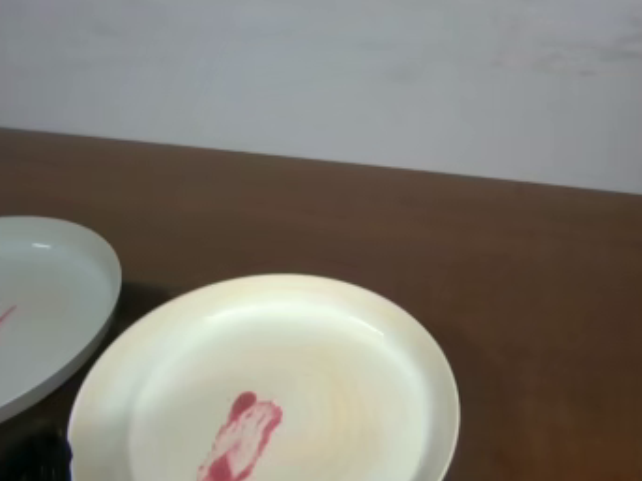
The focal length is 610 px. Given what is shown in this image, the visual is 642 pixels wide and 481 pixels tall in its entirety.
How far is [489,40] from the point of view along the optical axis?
0.548 m

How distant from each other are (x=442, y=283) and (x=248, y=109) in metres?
0.303

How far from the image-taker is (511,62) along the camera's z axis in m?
0.553

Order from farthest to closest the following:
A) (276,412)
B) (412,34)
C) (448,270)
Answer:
(412,34)
(448,270)
(276,412)

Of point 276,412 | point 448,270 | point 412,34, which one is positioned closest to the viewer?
point 276,412

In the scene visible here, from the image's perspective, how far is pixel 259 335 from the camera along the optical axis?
0.361 metres

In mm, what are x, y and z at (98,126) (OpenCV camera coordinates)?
(-246, -127, 687)

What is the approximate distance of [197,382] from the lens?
13.18 inches

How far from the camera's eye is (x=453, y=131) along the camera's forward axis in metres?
0.597

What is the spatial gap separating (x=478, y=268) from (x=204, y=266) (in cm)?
20.8

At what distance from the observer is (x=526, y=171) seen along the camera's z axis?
599 millimetres

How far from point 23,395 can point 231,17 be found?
409 millimetres

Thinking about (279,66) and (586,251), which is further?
(279,66)

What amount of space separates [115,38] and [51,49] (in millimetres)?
77

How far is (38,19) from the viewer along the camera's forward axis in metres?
0.642

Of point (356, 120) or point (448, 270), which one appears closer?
point (448, 270)

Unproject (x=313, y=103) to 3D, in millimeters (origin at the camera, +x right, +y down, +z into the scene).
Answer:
(-7, -139, 617)

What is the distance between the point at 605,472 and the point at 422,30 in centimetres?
41.0

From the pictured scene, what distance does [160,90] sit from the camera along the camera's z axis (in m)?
0.650

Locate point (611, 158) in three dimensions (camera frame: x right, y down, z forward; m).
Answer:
(0.283, -0.080, 0.573)

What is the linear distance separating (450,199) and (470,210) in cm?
2.7

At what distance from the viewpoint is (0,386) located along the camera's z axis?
33.9 centimetres

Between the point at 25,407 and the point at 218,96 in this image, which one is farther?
the point at 218,96
